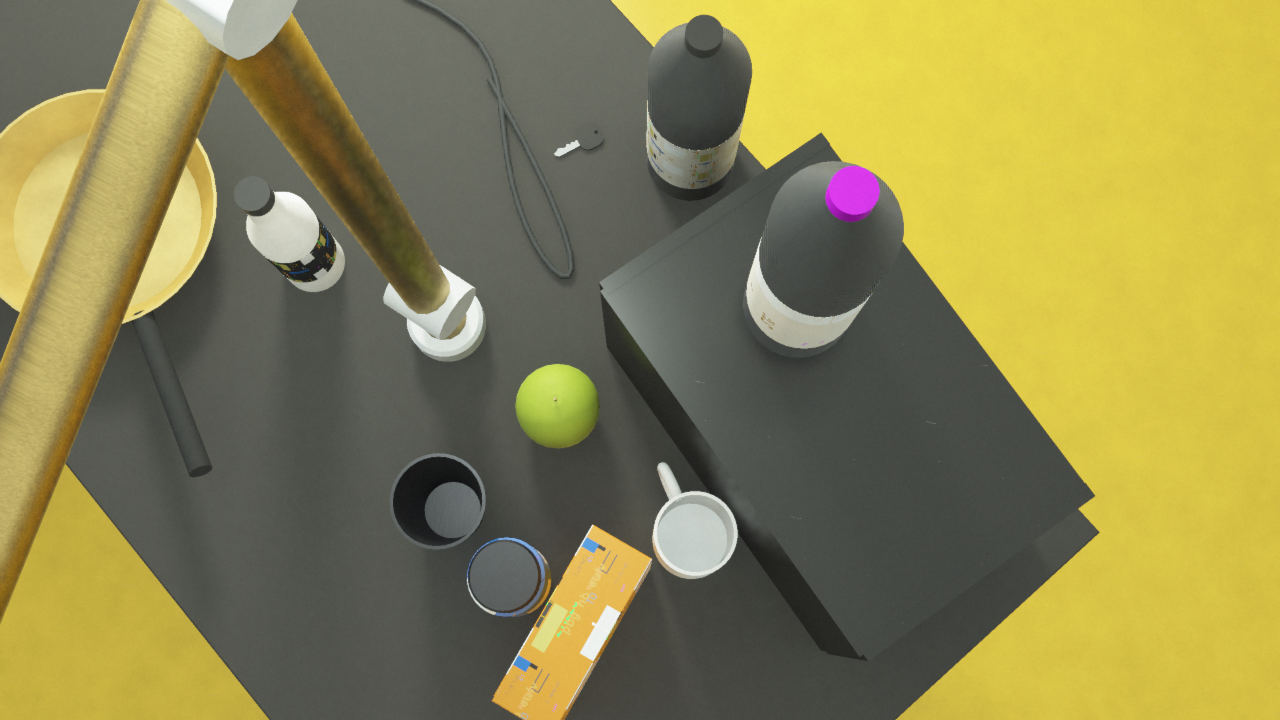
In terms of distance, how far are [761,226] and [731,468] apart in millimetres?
200

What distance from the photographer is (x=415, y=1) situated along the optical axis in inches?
57.19

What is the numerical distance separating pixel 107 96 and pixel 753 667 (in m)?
0.886

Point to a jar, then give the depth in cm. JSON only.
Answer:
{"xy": [508, 578], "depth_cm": 123.4}

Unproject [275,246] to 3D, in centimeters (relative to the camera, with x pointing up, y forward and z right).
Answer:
(10.0, 125.2, -32.0)

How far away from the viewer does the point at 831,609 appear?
3.642ft

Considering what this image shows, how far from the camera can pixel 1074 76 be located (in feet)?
6.810

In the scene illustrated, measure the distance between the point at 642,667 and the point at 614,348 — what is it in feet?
0.985

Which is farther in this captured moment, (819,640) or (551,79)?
(551,79)

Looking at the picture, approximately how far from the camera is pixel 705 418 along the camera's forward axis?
1.137m

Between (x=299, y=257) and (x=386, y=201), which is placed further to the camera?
(x=299, y=257)

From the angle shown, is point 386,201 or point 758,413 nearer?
point 386,201

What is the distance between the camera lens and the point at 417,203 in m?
1.418

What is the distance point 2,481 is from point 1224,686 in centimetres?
170.3

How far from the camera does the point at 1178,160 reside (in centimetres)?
205.3

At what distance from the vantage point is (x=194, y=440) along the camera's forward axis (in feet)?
4.286

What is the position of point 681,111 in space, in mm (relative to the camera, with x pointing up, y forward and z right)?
(207, 1186, 35)

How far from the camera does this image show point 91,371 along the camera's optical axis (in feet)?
2.174
